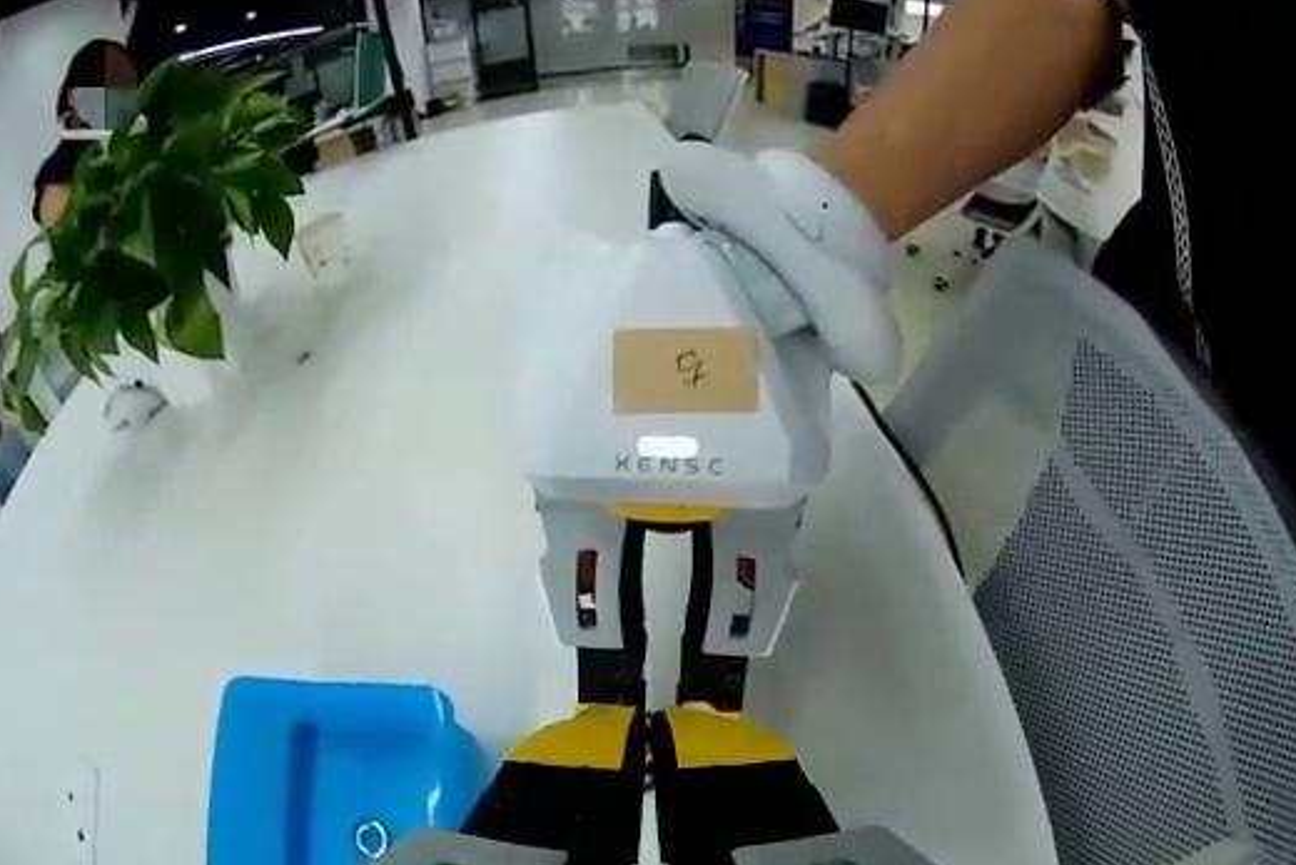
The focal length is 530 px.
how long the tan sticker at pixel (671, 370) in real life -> approx. 25 mm
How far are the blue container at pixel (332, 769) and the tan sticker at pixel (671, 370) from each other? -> approx. 247 mm
